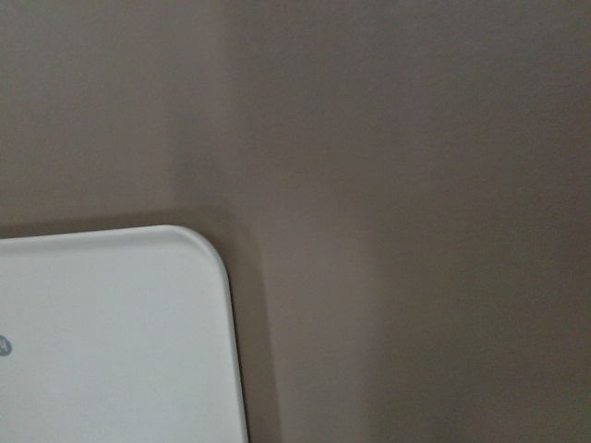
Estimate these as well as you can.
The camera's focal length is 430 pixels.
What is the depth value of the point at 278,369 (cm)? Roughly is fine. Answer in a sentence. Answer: The estimated depth of the point at 278,369 from the camera is 24 cm.
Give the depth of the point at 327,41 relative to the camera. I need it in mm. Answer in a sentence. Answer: Relative to the camera, the point at 327,41 sits at a depth of 209 mm.
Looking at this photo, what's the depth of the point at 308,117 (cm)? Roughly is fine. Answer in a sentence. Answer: The point at 308,117 is at a depth of 22 cm.
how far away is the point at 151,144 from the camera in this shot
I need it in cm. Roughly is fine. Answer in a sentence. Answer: The distance between the lens and the point at 151,144 is 25 cm.
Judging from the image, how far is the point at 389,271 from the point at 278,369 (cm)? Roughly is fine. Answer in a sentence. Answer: The vector from the point at 389,271 to the point at 278,369 has a length of 9 cm.
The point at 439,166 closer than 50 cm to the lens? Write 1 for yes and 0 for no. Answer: 1
